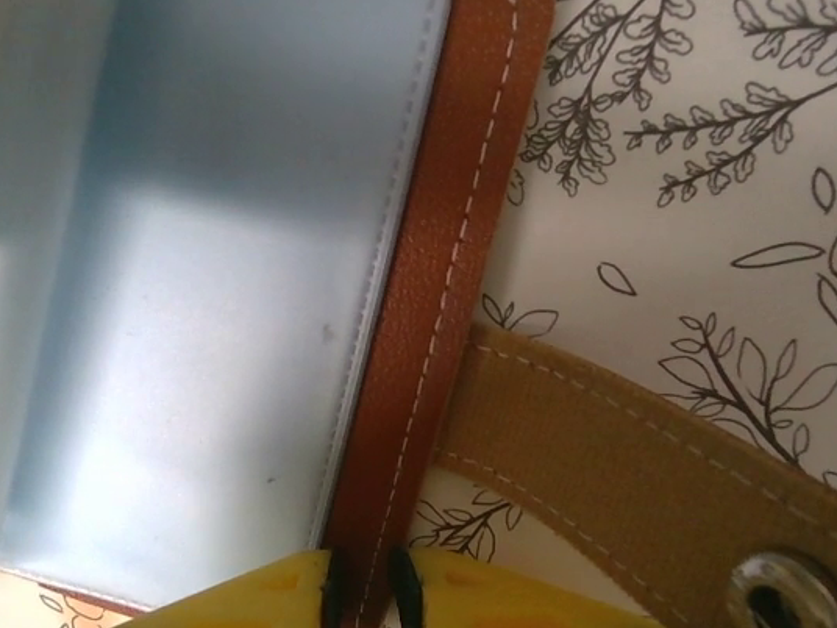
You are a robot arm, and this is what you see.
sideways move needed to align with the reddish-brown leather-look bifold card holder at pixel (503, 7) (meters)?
The lateral move that lines the hand up with the reddish-brown leather-look bifold card holder at pixel (503, 7) is 0.015 meters to the right.
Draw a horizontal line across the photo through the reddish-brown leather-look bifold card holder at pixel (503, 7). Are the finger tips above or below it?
The finger tips appear below the reddish-brown leather-look bifold card holder at pixel (503, 7) in the photo.
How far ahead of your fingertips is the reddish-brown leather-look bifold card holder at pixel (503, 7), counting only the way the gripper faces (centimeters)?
The approach-axis offset between the TCP and the reddish-brown leather-look bifold card holder at pixel (503, 7) is 0.9 centimeters.
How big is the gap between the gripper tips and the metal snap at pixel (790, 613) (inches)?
Distance from the claw tips to the metal snap at pixel (790, 613) is estimated at 2.2 inches.
